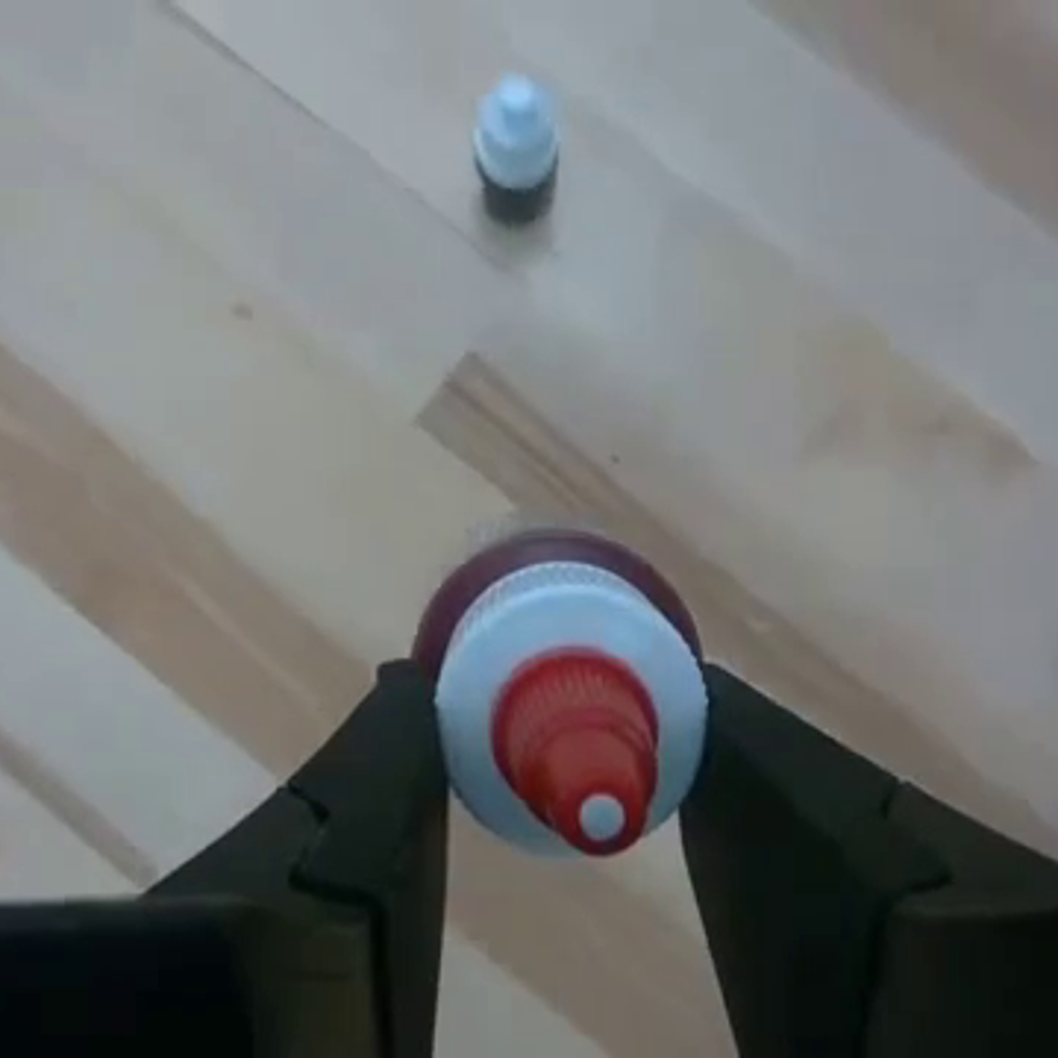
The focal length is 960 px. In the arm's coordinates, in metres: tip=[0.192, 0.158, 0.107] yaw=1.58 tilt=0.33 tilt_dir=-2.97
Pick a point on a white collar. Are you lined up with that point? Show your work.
White collar: at (468, 721)
Where the gripper would land: (560, 697)
Gap right in the picture ≈ -0.010 m
Gap up in the picture ≈ 0.002 m
Picture right, in the arm's axes = (cos(yaw), sin(yaw)) = (cos(1.58), sin(1.58)) = (-0.009, 1.000)
Picture up, in the arm's axes = (-sin(yaw), cos(yaw)) = (-1.000, -0.009)
Move = gap right × picture right + gap up × picture up = -0.010 × (-0.009, 1.000) + 0.002 × (-1.000, -0.009) = (-0.002, -0.010) m
Target = tip + move = (0.192, 0.158) + (-0.002, -0.010) = (0.190, 0.148) m
Distance to move = √((-0.002)² + (-0.010)²) = 0.010 m
Lined up (within 0.02 m)? 0.010 < 0.02, so yes
